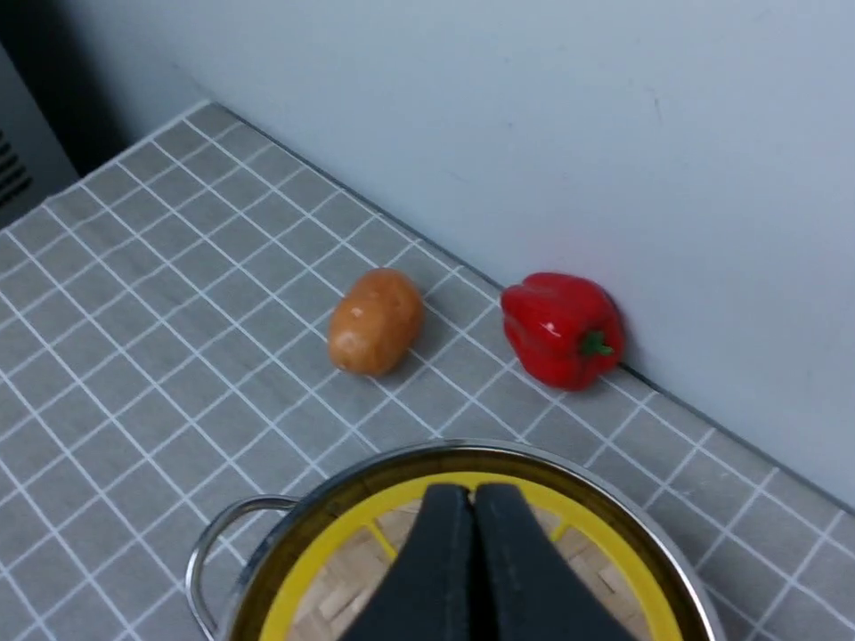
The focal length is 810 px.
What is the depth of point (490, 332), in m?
0.644
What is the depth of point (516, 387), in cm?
61.4
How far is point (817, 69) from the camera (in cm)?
34.8
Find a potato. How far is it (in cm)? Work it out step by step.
Pixel: (377, 317)
Endpoints: (341, 369), (409, 280)
Apparent span = sqrt((409 - 341)^2 + (369 - 280)^2) = 112 px
Physical span ≈ 8.5 cm
Depth = focal length * physical span / apparent span = 810 * 8.5 / 112 = 61.5 cm
